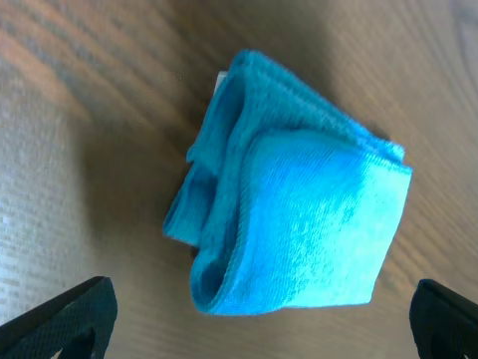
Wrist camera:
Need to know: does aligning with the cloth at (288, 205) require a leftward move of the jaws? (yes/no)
No

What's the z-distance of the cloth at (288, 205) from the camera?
16.8 centimeters

